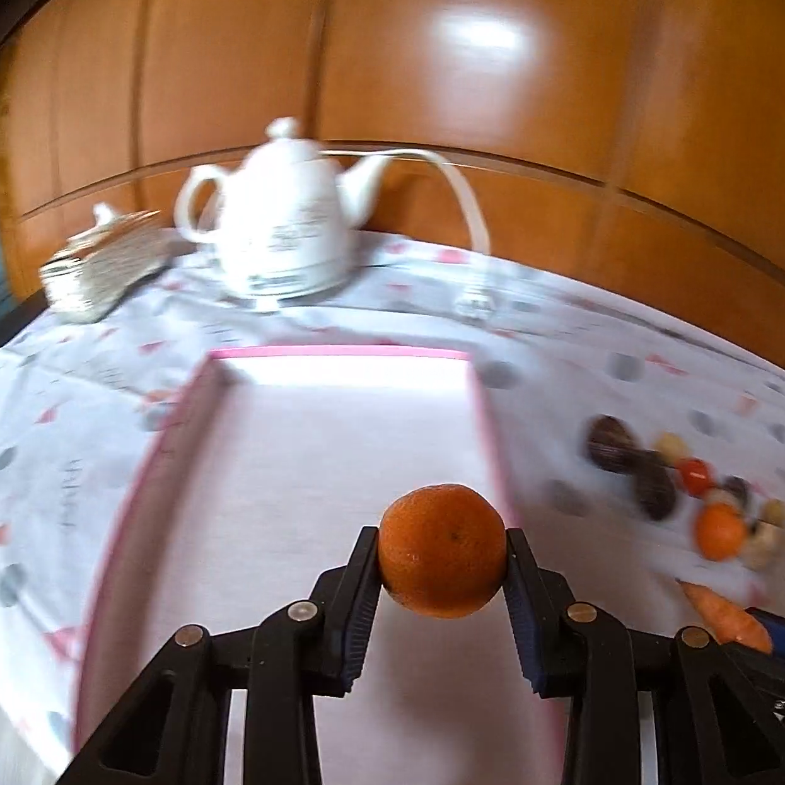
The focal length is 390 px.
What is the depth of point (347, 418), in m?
0.246
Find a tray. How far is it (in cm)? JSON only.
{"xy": [284, 449], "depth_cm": 22.1}
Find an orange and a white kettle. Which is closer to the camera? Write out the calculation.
Orange: pixel (441, 546), depth ~ 9.9 cm
White kettle: pixel (290, 210), depth ~ 29.2 cm
Compare the depths: 9.9 < 29.2
Closer to the camera: orange
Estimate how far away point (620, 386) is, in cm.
32.9
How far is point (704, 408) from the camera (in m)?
0.332
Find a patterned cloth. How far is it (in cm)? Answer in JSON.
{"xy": [577, 341], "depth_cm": 36.2}
